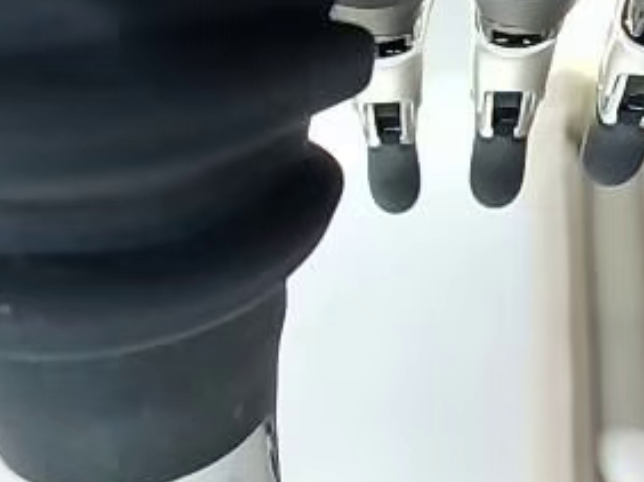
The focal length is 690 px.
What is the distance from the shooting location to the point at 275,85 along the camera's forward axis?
55 mm

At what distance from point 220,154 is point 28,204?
14mm

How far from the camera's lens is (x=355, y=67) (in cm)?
6.3

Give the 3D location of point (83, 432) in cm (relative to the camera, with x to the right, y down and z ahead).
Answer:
(-2.4, 1.9, 7.0)

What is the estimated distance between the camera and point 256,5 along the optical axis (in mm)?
53

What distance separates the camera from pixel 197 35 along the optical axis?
0.168ft

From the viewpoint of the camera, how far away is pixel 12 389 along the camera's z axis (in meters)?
0.07

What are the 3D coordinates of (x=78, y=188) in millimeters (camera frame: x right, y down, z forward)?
(-17, -3, 52)

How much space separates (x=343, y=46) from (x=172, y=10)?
0.053 ft

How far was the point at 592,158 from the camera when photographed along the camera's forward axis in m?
0.18

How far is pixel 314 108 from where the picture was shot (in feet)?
0.20

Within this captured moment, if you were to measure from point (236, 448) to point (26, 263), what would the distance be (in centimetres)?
3.5

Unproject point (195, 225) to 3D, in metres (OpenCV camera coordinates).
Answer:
(-0.010, -0.001, 0.059)

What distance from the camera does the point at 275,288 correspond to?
6.8cm

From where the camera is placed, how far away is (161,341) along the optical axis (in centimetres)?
6.2
